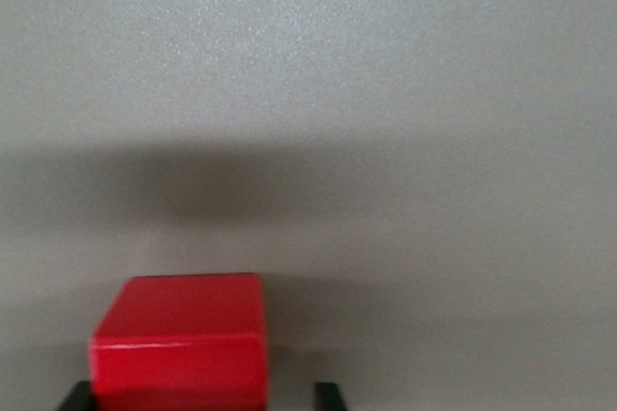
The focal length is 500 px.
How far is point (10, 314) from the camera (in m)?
0.18
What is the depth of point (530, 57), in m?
0.16
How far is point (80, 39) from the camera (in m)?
0.16
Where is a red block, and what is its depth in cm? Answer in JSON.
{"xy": [179, 342], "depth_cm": 13.3}
